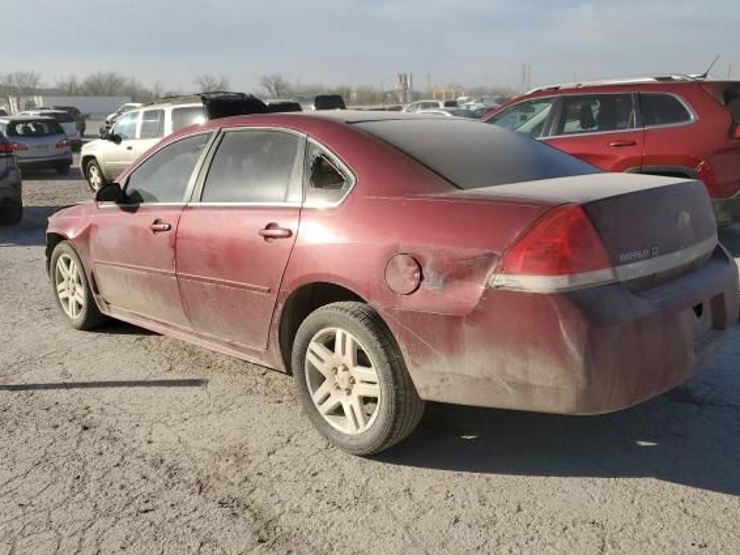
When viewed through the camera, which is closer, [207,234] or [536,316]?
[536,316]

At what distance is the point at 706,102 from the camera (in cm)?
679

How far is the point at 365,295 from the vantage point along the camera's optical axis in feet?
9.78

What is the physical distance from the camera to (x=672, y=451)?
3.13 meters

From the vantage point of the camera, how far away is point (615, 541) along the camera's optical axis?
2.50 m

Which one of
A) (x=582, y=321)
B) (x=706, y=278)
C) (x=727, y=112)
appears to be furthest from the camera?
(x=727, y=112)

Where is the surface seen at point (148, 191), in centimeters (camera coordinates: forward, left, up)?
(444, 140, 55)

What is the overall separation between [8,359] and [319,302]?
2.50 metres

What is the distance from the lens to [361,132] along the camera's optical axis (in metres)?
3.39

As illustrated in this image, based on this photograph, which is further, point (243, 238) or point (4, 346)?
point (4, 346)

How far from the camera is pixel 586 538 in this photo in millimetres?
2530

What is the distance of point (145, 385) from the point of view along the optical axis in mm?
4099

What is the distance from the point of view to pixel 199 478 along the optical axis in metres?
3.03

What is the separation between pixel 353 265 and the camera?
3.01 m

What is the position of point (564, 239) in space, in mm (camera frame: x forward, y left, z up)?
(2522, -699, 136)

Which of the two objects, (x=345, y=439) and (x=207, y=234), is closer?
(x=345, y=439)

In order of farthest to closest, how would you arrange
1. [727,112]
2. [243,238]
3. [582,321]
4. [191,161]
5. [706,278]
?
1. [727,112]
2. [191,161]
3. [243,238]
4. [706,278]
5. [582,321]

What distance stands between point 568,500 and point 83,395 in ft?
8.97

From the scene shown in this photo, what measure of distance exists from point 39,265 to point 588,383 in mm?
6856

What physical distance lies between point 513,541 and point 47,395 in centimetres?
282

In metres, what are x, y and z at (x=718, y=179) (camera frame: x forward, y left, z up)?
(6.71, -3.33, 0.94)

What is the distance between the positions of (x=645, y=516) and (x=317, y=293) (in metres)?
1.72

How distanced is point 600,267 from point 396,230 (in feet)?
2.69
